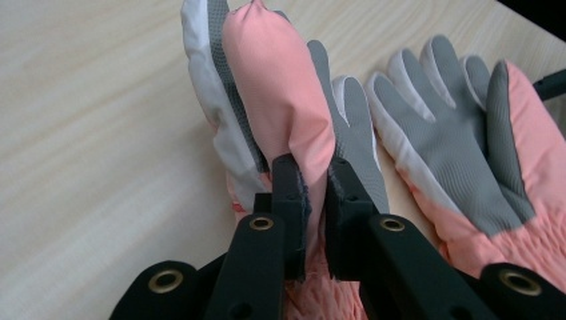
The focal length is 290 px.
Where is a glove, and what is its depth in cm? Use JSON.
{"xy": [474, 144], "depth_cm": 17.8}
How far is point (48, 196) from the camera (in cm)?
14.8
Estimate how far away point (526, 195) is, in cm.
16.4
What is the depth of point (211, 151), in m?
0.178
